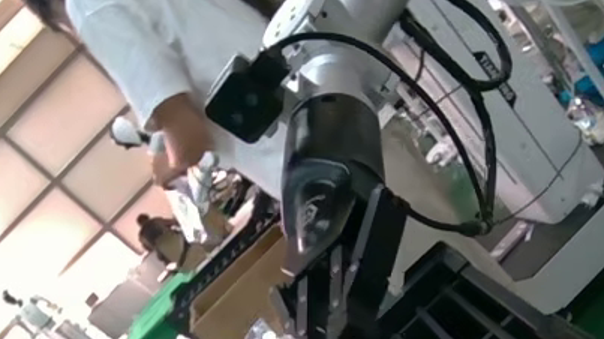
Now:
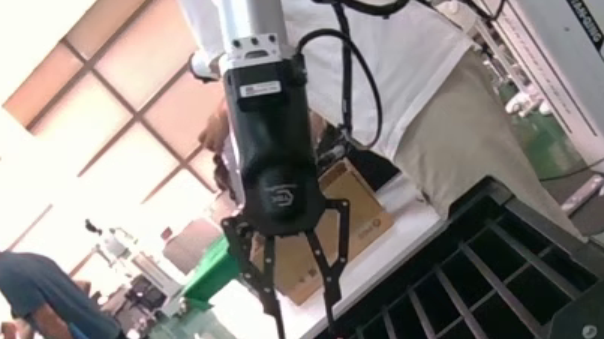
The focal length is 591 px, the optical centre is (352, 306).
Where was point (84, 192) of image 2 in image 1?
[0, 262]
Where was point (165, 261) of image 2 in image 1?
[92, 328]
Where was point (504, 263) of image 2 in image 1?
[465, 331]
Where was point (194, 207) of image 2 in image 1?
[119, 270]
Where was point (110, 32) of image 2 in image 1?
[22, 98]
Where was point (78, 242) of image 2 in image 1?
out of view
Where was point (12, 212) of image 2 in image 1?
out of view
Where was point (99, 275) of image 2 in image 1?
out of view
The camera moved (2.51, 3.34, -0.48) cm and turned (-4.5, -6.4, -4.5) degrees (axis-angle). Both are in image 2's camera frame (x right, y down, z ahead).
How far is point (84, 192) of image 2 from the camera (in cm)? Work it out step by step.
Match in image 1: (0, 262)
Lens distortion: small
With the camera's turn undone = (0, 262) rotated by (4.5, 6.4, 4.5) degrees = (87, 195)
Disparity in x = 87 - 84 = 3 px, too small to triangulate
Depth by eye ≈ 631.0 cm
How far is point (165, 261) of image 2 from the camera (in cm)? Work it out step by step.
Match in image 1: (92, 328)
Lens distortion: small
With the camera's turn undone = (92, 328) rotated by (4.5, 6.4, 4.5) degrees = (168, 264)
Disparity in x = 168 - 165 = 3 px, too small to triangulate
Depth by eye ≈ 637.0 cm
